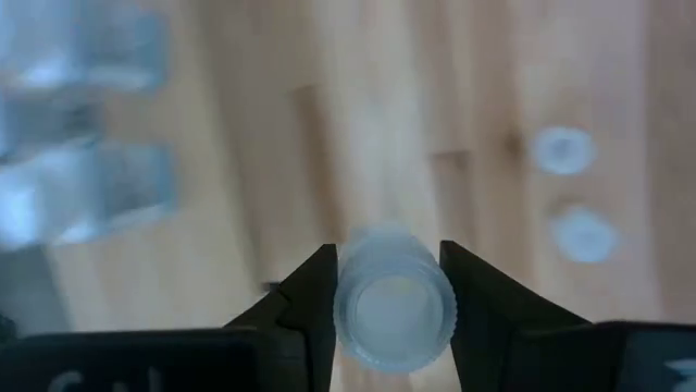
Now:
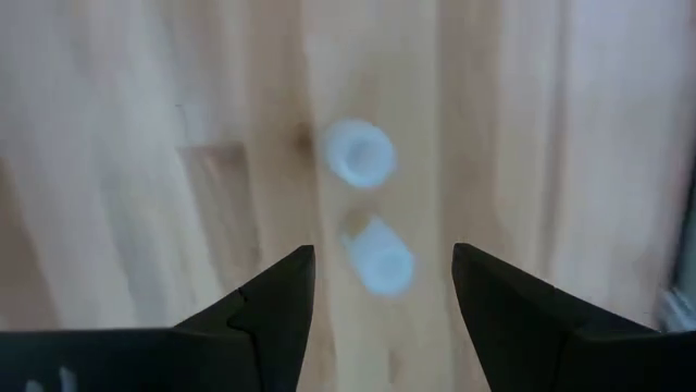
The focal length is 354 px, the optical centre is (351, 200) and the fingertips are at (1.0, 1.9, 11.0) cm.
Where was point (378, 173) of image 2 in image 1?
[578, 164]
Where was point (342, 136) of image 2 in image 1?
[547, 138]
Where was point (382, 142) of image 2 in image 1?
[583, 140]
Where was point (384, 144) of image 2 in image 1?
[585, 142]
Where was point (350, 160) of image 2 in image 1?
[553, 155]
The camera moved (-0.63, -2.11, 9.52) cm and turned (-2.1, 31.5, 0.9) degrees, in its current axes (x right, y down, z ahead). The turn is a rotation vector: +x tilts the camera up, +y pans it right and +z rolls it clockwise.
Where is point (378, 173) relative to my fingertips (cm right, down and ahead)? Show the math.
Same point in image 1: (578, 164)
Lens distortion: small, but the parallax is too slight for a reliable depth
Estimated depth ~ 18.3 cm
Right of the camera = (x - centre x) * depth / focal length = (378 - 351) * 18.3 / 354 = 1.4 cm
Down from the camera = (y - centre y) * depth / focal length = (173 - 200) * 18.3 / 354 = -1.4 cm
From the fingertips = (right, down, depth) - fingertips = (1.4, -1.4, 18.3) - (1.0, 1.9, 11.0) = (0.4, -3.3, 7.3) cm
If I closed now, would that point be between the fingertips? no
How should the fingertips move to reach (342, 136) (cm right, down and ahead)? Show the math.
Same point in image 1: (547, 138)
Lens distortion: small
Without the rotation = (547, 138) rotated by (2.1, -31.5, -0.9) degrees = (335, 132)
Disparity in x = 335 - 342 = -7 px, too small to triangulate
Estimated depth ~ 18.1 cm
Right of the camera = (x - centre x) * depth / focal length = (342 - 351) * 18.1 / 354 = -0.5 cm
Down from the camera = (y - centre y) * depth / focal length = (136 - 200) * 18.1 / 354 = -3.3 cm
From the fingertips = (right, down, depth) - fingertips = (-0.5, -3.3, 18.1) - (1.0, 1.9, 11.0) = (-1.5, -5.2, 7.1) cm
If I closed now, would that point be between the fingertips? no
